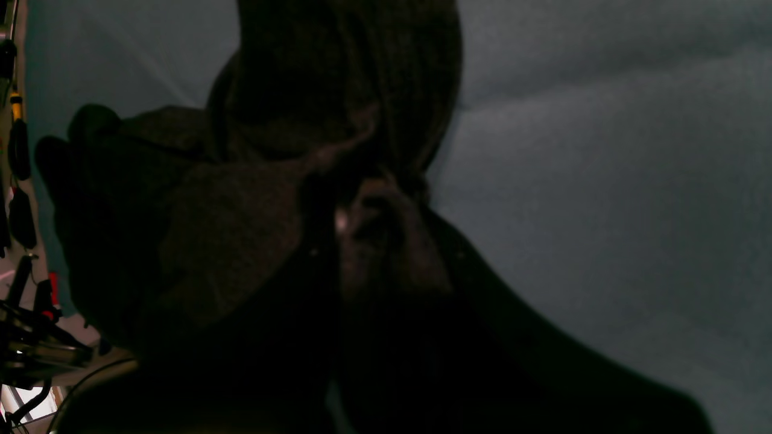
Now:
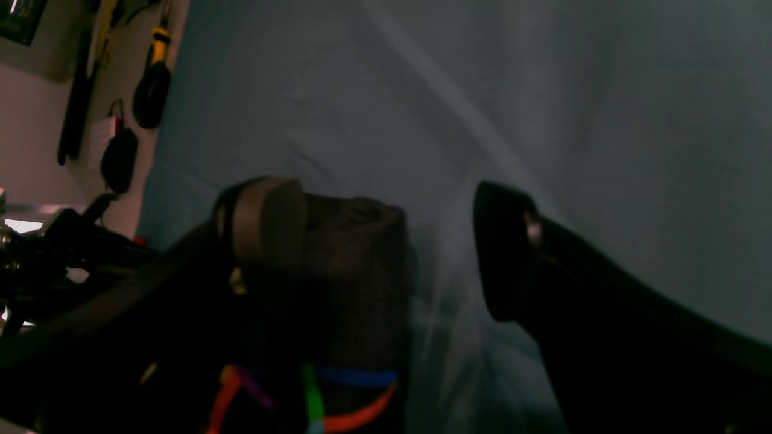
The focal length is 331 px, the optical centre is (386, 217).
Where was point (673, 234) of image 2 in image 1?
[182, 46]
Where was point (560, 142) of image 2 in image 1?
[145, 24]
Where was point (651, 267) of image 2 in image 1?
[183, 71]
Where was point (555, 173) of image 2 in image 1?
[149, 44]
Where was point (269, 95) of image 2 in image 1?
[57, 92]
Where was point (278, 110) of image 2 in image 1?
[65, 100]
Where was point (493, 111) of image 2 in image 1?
[126, 24]
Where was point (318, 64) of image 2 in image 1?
[67, 49]
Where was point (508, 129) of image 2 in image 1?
[132, 31]
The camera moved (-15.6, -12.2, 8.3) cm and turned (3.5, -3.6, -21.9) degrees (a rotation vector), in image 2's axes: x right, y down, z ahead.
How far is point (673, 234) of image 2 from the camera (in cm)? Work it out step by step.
Same point in image 1: (182, 46)
Lens distortion: small
Without the rotation = (182, 46) rotated by (-3.5, 3.6, 21.9) degrees = (284, 20)
Shift in x = 284 - 673 = -389 px
Pixels from centre = 284 - 386 = -102 px
Depth = (focal length × move right - pixels from centre × move ahead) / shift = (331 × (-15.6) - (-102) × 8.3) / (-389) = (-5163.6 - (-846.6)) / (-389) = -4317 / (-389) = 11.1 cm
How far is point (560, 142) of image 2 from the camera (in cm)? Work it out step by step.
Same point in image 1: (145, 24)
Lens distortion: small
Without the rotation = (145, 24) rotated by (-3.5, 3.6, 21.9) degrees = (261, -10)
Shift in x = 261 - 560 = -299 px
Pixels from centre = 261 - 386 = -125 px
Depth = (focal length × move right - pixels from centre × move ahead) / shift = (331 × (-15.6) - (-125) × 8.3) / (-299) = (-5163.6 - (-1037.5)) / (-299) = -4126.1 / (-299) = 13.8 cm
